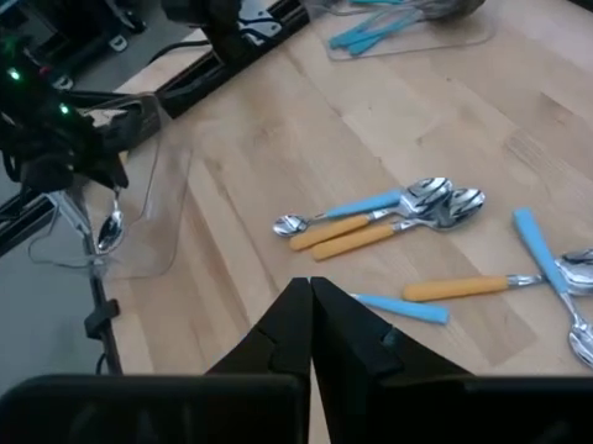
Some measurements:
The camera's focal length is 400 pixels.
### How much distance separates the camera from the spot at pixel column 531, row 95? No need to be exact.
472mm.

### So how far away from us is the spot at pixel column 88, row 175 in this picture? No need to be exact.
509mm.

### Work out how far the spot at pixel column 185, row 315 is from the camera's viewpoint. No need to be exact.
501mm.

### Of the spot at pixel column 410, row 276 and the spot at pixel column 578, row 322, is the latter farther from the camera? Return a boolean.
False

### how far is the spot at pixel column 392, row 173 from the spot at pixel column 578, row 322 in real life
No need to be exact.
234mm.

### How far does the spot at pixel column 531, row 95 sit from the spot at pixel column 410, row 276? No need to be exact.
254mm.

### depth from camera for the spot at pixel column 392, row 173
No need to be exact.
489mm.

